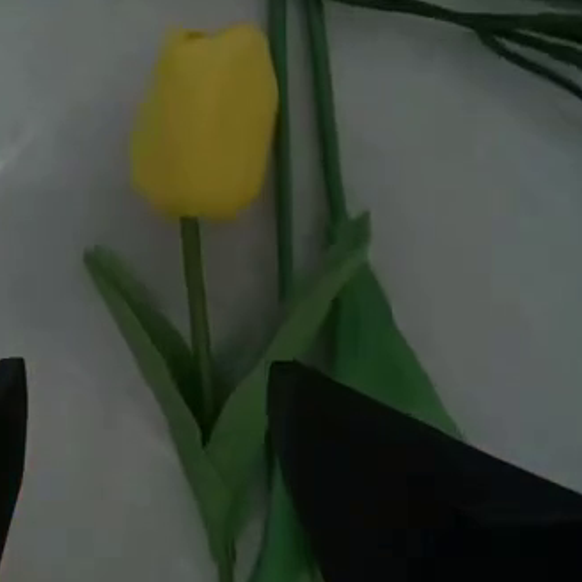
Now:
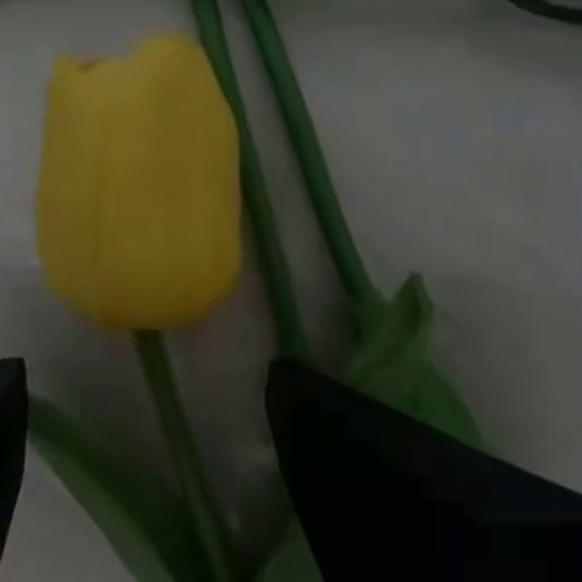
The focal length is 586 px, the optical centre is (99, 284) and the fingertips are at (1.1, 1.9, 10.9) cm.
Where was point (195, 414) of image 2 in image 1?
[214, 284]
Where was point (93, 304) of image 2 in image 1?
[155, 196]
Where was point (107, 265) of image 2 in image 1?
[172, 175]
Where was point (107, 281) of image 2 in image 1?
[170, 186]
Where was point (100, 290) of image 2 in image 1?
[163, 190]
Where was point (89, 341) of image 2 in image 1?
[144, 223]
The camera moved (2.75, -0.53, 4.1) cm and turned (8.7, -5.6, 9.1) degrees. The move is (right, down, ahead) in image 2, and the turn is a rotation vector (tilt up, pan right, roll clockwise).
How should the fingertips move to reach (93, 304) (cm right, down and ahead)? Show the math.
In image 1: (155, 196)
Lens distortion: small
Corrected for the turn = (155, 196) rotated by (-8.7, 5.6, -9.1) degrees = (205, 272)
Disparity in x = 205 - 93 = 112 px
Pixels from centre = 205 - 99 = 106 px
Depth = (focal length * move right - pixels from centre * move ahead) / disparity = (586 * 2.75 - 106 * 4.1) / 112 = (1611.5 - 434.6) / 112 = 1176.9 / 112 = 10.5 cm
Right of the camera = (x - centre x) * depth / focal length = (93 - 99) * 10.5 / 586 = -0.1 cm
Down from the camera = (y - centre y) * depth / focal length = (304 - 284) * 10.5 / 586 = 0.4 cm
Offset = (right, down, depth) - fingertips = (-0.1, 0.4, 10.5) - (1.1, 1.9, 10.9) = (-1.2, -1.5, -0.4) cm
Would closing now pinch that exact spot? maybe
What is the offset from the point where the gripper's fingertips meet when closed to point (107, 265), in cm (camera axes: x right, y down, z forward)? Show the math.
In image 1: (172, 175)
Lens distortion: small
Corrected for the turn = (172, 175) rotated by (-8.7, 5.6, -9.1) degrees = (218, 249)
Disparity in x = 218 - 107 = 111 px
Pixels from centre = 218 - 99 = 119 px
Depth = (focal length * move right - pixels from centre * move ahead) / disparity = (586 * 2.75 - 119 * 4.1) / 111 = (1611.5 - 487.9) / 111 = 1123.6 / 111 = 10.1 cm
Right of the camera = (x - centre x) * depth / focal length = (107 - 99) * 10.1 / 586 = 0.1 cm
Down from the camera = (y - centre y) * depth / focal length = (265 - 284) * 10.1 / 586 = -0.3 cm
Offset = (right, down, depth) - fingertips = (0.1, -0.3, 10.1) - (1.1, 1.9, 10.9) = (-1.0, -2.2, -0.8) cm
Would closing now pinch that exact spot? no
